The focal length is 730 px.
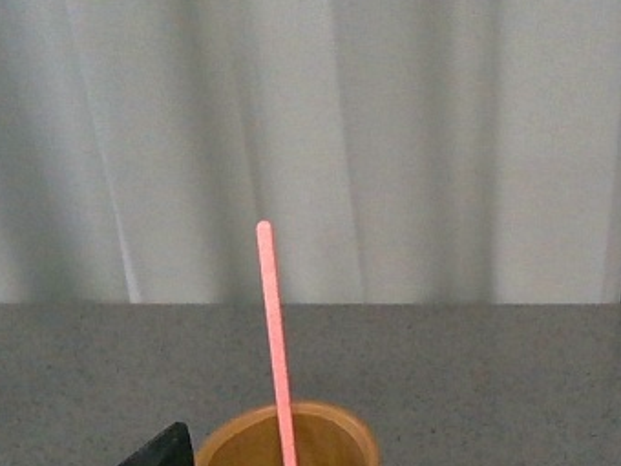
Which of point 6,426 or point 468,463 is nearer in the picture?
point 468,463

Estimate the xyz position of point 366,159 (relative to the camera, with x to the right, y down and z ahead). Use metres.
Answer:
(0.046, -0.059, 0.597)

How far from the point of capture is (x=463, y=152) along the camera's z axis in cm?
60.5

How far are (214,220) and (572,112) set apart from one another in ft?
1.041

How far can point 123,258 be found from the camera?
2.247 ft

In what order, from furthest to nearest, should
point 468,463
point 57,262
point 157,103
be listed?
point 57,262
point 157,103
point 468,463

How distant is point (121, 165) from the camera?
0.632m

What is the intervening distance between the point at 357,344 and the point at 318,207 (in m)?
0.120

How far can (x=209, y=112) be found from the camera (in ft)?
2.049

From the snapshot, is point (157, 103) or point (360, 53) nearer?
point (360, 53)

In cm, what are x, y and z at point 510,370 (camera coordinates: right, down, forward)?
(15.5, 10.7, 54.6)

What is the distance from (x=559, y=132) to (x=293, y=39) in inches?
8.58

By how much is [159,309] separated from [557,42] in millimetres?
408

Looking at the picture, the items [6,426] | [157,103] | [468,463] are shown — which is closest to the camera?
[468,463]

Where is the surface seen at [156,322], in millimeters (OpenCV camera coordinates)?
(-133, 79, 657)

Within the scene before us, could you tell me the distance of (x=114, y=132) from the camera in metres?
0.618

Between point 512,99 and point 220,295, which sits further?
point 220,295

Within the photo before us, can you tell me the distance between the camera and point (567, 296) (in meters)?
0.625

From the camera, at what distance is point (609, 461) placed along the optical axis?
0.447m

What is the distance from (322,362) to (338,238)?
113mm

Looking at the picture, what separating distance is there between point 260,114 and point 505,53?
7.92 inches

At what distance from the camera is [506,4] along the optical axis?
530 millimetres

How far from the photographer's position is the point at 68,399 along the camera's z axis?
57.4cm
